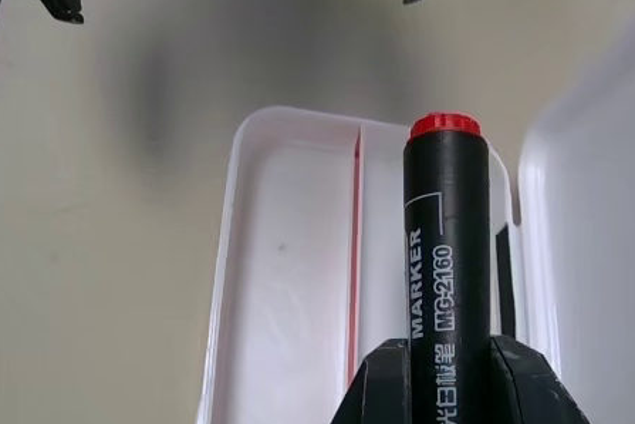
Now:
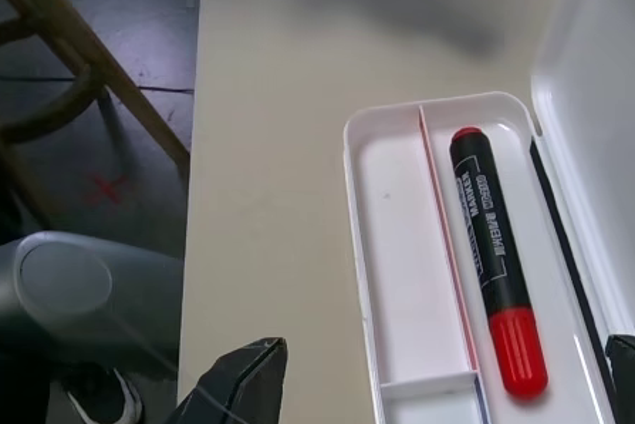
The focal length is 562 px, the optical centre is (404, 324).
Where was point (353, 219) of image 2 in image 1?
[216, 286]
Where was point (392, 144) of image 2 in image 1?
[307, 166]
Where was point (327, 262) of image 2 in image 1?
[163, 341]
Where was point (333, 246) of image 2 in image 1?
[178, 316]
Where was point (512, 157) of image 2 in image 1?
hidden
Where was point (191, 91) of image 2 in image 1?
out of view
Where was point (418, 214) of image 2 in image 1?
[318, 294]
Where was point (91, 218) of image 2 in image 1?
out of view
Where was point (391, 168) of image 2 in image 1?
[296, 209]
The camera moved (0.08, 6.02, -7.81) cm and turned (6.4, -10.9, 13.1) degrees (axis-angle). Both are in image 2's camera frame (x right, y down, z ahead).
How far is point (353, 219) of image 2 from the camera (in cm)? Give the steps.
In image 1: (216, 286)
Lens distortion: small
Corrected for the turn = (216, 286) rotated by (-6.4, 10.9, -13.1) degrees = (331, 379)
Disparity in y = 379 - 219 = 160 px
Pixels from centre = 379 - 324 = 55 px
Depth = (focal length × move down - pixels from centre × move ahead) / disparity = (562 × 6.02 - 55 × (-7.81)) / 160 = (3383.24 - (-429.55)) / 160 = 3812.79 / 160 = 23.8 cm
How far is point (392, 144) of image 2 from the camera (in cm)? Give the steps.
In image 1: (307, 166)
Lens distortion: small
Corrected for the turn = (307, 166) rotated by (-6.4, 10.9, -13.1) degrees = (390, 247)
Disparity in y = 247 - 144 = 103 px
Pixels from centre = 247 - 324 = -77 px
Depth = (focal length × move down - pixels from centre × move ahead) / disparity = (562 × 6.02 - (-77) × (-7.81)) / 103 = (3383.24 - 601.37) / 103 = 2781.87 / 103 = 27.0 cm
